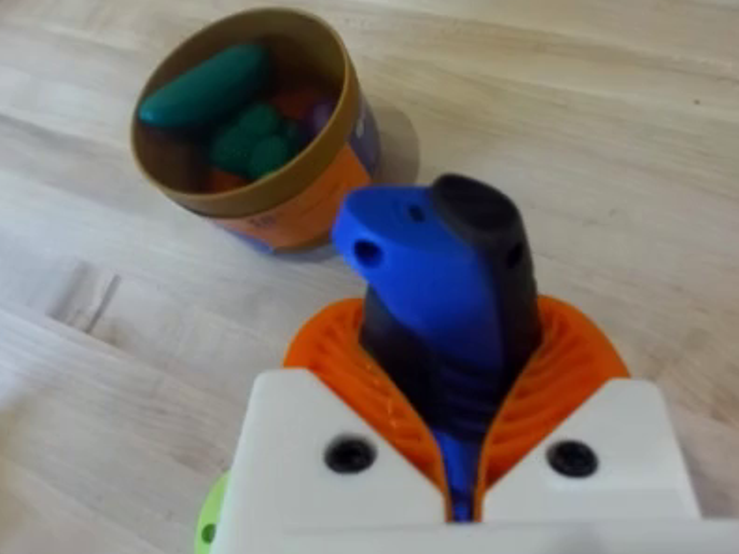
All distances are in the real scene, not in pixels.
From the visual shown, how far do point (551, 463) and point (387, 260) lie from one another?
5.0cm

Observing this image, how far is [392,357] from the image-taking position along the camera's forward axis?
0.14 metres

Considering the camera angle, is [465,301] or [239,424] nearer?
[465,301]

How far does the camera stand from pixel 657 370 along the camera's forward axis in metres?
0.36

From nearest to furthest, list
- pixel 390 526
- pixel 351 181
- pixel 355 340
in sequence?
pixel 390 526, pixel 355 340, pixel 351 181

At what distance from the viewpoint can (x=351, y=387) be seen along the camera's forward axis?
0.13 metres

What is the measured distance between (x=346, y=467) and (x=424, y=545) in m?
0.03

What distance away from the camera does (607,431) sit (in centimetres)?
11.7

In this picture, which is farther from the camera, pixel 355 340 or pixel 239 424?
pixel 239 424

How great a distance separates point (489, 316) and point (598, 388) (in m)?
0.03

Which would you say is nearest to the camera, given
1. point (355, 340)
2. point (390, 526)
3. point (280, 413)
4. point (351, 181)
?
point (390, 526)

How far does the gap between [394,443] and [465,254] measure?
38 millimetres

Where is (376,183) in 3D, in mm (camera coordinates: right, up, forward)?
(5, 64, 471)

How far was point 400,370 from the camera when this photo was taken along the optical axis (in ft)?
0.48

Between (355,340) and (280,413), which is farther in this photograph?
(355,340)

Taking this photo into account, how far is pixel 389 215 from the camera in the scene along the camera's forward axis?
141 millimetres

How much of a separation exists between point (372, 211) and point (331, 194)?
0.913 ft

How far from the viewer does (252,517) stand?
10.6cm

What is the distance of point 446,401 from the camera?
146 mm

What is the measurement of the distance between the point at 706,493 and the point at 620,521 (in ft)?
0.91

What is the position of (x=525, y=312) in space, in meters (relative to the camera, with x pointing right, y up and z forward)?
(0.032, -0.007, 0.140)

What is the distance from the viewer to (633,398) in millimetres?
124

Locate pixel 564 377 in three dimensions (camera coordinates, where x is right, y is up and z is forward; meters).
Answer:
(0.039, -0.020, 0.133)
